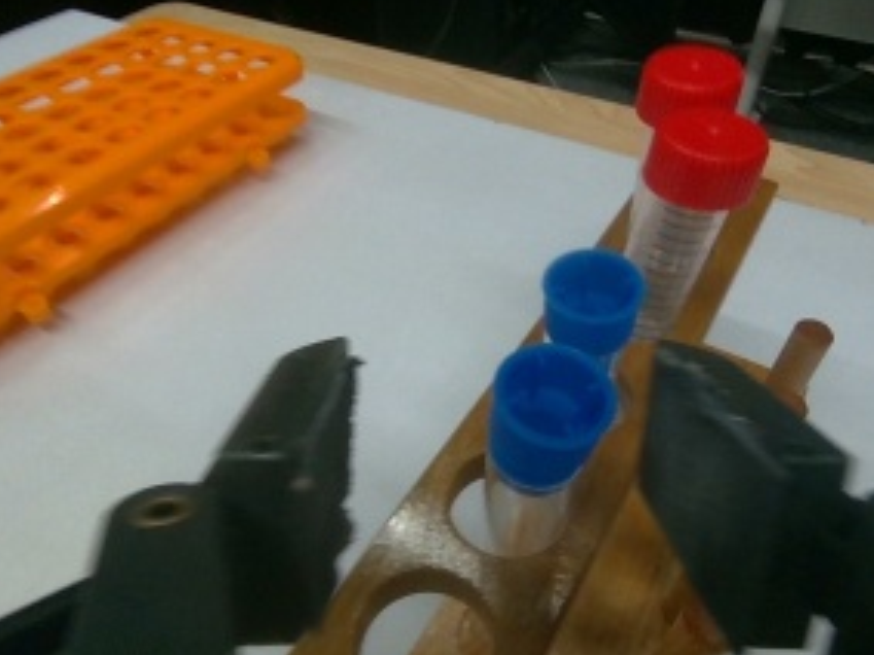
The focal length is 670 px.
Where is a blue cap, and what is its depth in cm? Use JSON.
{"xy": [554, 390], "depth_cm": 7.8}
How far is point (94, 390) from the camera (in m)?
0.259
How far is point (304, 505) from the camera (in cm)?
7.4
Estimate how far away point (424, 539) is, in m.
0.119
